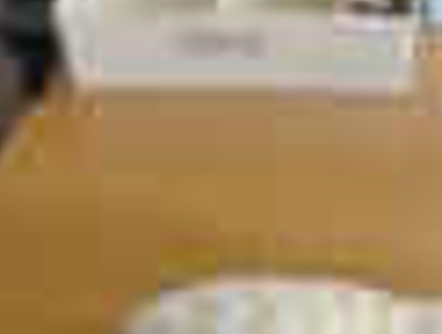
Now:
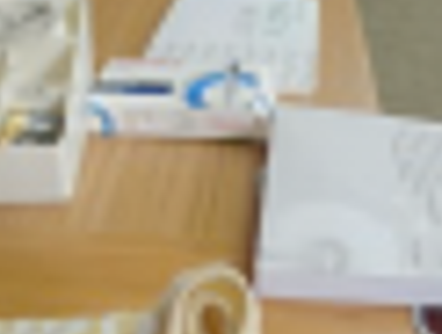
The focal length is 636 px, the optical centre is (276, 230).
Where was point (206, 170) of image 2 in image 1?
out of view
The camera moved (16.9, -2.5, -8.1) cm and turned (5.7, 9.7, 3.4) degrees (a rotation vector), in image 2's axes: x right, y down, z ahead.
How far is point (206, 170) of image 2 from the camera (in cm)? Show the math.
In image 1: out of view, so can't triangulate
Estimated depth ≈ 51.6 cm
